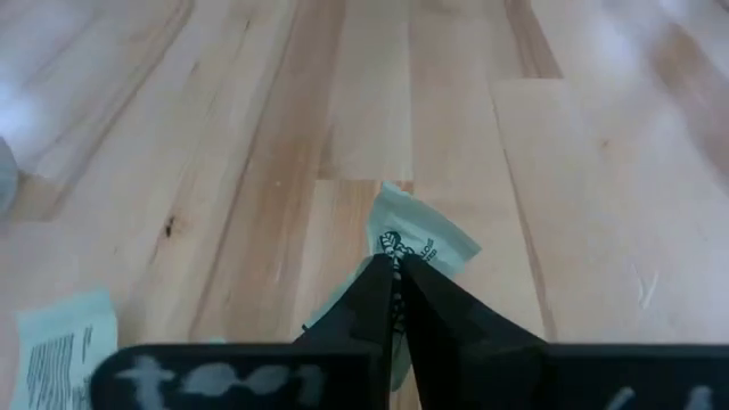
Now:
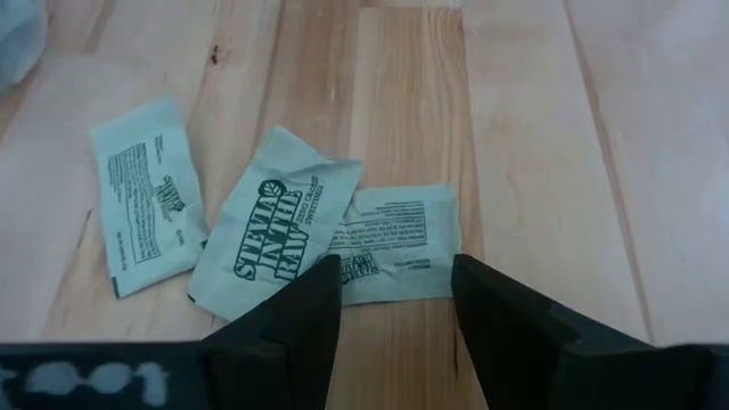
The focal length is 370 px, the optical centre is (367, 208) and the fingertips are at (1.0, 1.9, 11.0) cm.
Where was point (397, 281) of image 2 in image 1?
out of view
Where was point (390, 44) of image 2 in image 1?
[341, 219]
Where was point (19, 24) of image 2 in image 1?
out of view
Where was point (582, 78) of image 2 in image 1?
[529, 261]
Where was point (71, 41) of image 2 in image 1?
[33, 207]
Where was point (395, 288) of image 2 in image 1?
out of view
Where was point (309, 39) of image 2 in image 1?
[263, 211]
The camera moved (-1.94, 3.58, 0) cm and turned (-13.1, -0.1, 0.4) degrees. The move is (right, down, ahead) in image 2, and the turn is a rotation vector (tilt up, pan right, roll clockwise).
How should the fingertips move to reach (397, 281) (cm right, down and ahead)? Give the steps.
Match in image 1: out of view, so can't triangulate
Depth ~ 11.1 cm
Right of the camera = (x - centre x) * depth / focal length = (397 - 367) * 11.1 / 370 = 0.9 cm
Down from the camera = (y - centre y) * depth / focal length = (281 - 208) * 11.1 / 370 = 2.2 cm
Offset = (right, down, depth) - fingertips = (0.9, 2.2, 11.1) - (1.0, 1.9, 11.0) = (-0.1, 0.3, 0.1) cm
Would the fingertips close on that exact spot? yes
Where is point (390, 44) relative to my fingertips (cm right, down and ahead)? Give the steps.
Match in image 1: (341, 219)
Lens distortion: small
With the camera's turn undone = (341, 219) rotated by (13.1, 0.1, -0.4) degrees = (341, 134)
Parallax in y = 134 - 44 = 90 px
Pixels from centre = 134 - 208 = -74 px
Depth = (focal length * move down - pixels from centre * move ahead) / parallax = (370 * 3.58 - (-74) * 0) / 90 = (1324.6 - 0) / 90 = 1324.6 / 90 = 14.7 cm
Right of the camera = (x - centre x) * depth / focal length = (390 - 367) * 14.7 / 370 = 0.9 cm
Down from the camera = (y - centre y) * depth / focal length = (44 - 208) * 14.7 / 370 = -6.5 cm
Offset = (right, down, depth) - fingertips = (0.9, -6.5, 14.7) - (1.0, 1.9, 11.0) = (-0.1, -8.4, 3.7) cm
Would the fingertips close on that exact spot? no
